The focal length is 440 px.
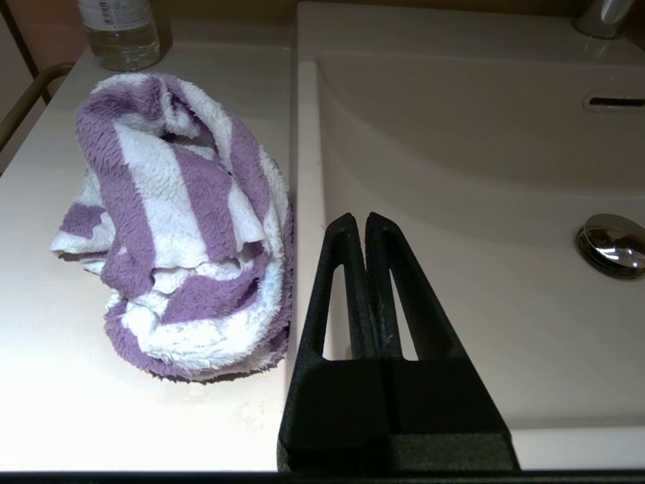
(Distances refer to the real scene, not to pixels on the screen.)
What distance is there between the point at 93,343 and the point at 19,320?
0.046m

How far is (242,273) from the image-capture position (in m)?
0.217

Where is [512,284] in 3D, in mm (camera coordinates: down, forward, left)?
(32, 328, -143)

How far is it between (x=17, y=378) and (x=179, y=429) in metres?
0.091

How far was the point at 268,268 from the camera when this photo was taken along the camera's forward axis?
0.721 feet

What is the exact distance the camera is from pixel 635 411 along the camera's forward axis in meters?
0.265

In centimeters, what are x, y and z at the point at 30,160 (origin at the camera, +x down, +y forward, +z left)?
(-6.3, 33.5, 22.5)

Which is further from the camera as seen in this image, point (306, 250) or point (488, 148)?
point (488, 148)

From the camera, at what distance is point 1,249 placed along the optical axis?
27.7 cm

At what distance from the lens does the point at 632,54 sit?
1.301 ft

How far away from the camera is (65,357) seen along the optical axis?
0.232m

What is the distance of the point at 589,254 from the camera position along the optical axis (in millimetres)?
352

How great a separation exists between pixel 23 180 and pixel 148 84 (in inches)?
5.73

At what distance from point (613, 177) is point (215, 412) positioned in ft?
1.395

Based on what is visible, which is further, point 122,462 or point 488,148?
point 488,148

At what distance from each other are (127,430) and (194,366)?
48 millimetres

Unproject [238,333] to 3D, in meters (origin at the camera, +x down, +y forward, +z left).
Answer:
(0.043, 0.204, 0.039)

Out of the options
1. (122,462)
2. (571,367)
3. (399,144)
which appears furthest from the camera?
(399,144)

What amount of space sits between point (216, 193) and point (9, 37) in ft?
1.635

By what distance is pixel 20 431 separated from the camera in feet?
0.672

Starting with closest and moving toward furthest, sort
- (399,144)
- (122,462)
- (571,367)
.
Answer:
(122,462) < (571,367) < (399,144)

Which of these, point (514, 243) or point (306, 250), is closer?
point (306, 250)

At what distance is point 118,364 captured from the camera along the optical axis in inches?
9.15
